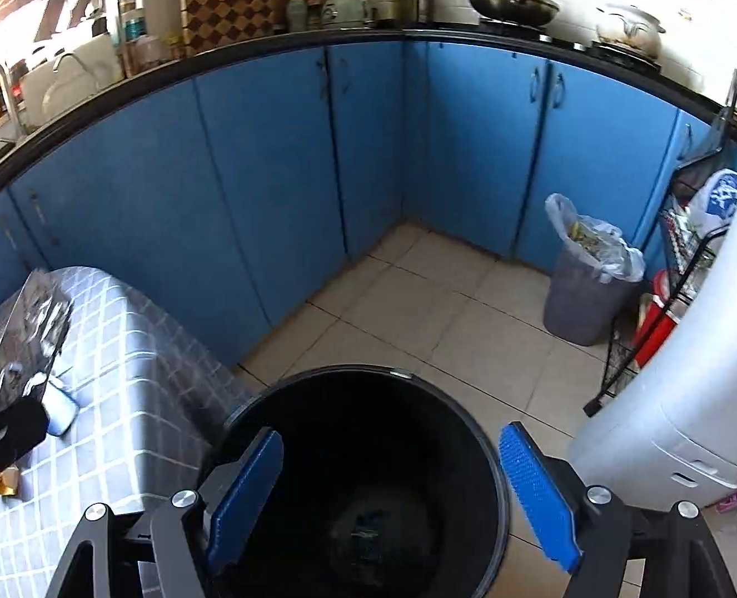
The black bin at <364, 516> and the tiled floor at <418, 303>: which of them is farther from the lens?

The tiled floor

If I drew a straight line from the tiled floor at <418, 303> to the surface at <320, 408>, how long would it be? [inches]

32 inches

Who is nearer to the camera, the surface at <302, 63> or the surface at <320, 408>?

The surface at <320, 408>

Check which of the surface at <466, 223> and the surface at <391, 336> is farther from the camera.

The surface at <466, 223>

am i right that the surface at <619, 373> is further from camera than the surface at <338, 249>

Nope

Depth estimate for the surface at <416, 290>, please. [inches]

44 inches

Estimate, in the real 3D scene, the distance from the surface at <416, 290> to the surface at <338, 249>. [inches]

11 inches

